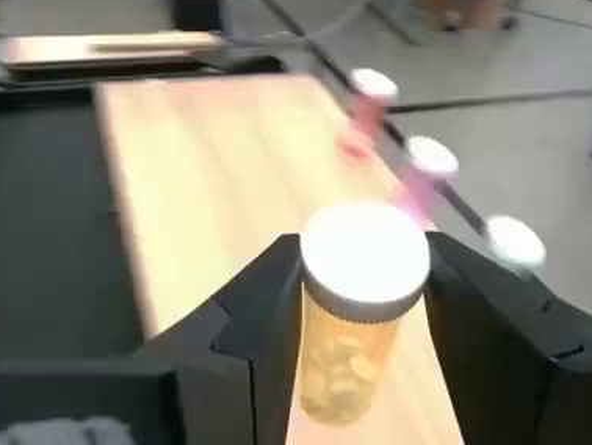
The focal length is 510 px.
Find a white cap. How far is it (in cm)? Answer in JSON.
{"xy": [365, 249], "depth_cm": 9.6}
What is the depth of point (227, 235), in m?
0.314
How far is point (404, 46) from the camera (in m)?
3.185
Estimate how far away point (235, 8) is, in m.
3.159
